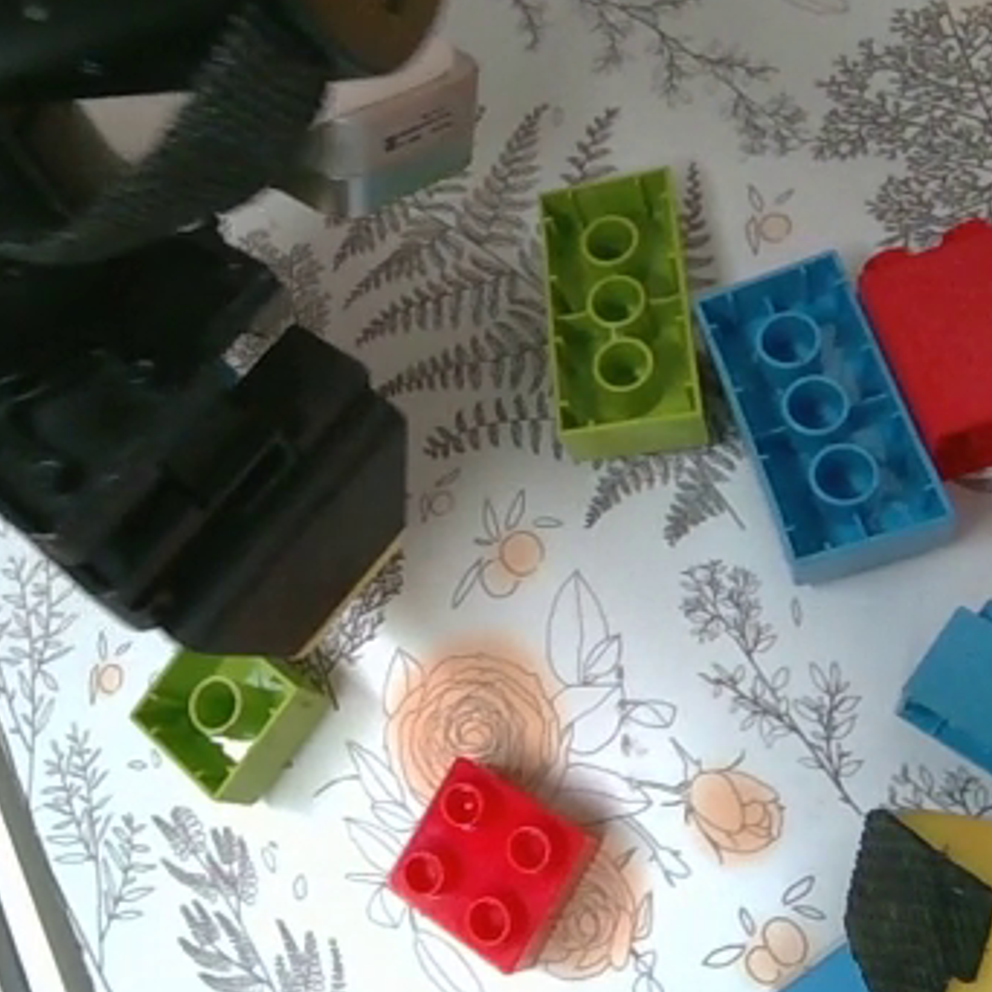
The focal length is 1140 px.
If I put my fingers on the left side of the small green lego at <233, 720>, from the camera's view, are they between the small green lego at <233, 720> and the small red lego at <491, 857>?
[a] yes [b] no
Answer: b
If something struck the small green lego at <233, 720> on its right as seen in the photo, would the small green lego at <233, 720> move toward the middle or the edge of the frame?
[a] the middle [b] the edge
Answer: b
